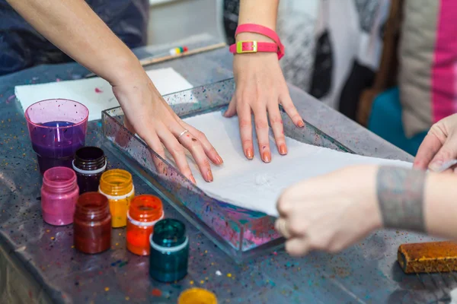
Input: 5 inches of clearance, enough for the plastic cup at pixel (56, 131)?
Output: yes
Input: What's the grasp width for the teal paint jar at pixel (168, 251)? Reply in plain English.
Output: Close to 1.9 inches.
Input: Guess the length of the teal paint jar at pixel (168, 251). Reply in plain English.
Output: Probably 3.3 inches.
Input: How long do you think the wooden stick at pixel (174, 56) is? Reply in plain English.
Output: Roughly 11.6 inches.
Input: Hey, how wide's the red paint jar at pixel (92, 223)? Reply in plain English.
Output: About 2.0 inches, judging by the image.
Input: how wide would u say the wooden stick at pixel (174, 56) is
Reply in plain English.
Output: Around 0.3 inches across.
